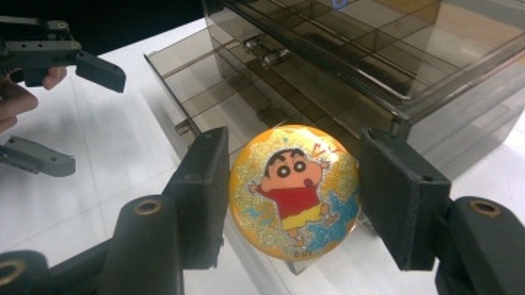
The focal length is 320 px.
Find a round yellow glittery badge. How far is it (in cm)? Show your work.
Position in the image: (294, 182)
Edge pixels: (293, 125), (293, 260)
Size in the image = 260 - 125 = 135 px
Real size ≈ 3.9 cm
Distance = focal length × real size / size in the image = 320 × 3.9 / 135 = 9.2 cm
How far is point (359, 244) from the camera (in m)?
0.200
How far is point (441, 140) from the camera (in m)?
0.160
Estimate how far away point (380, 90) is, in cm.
14.1
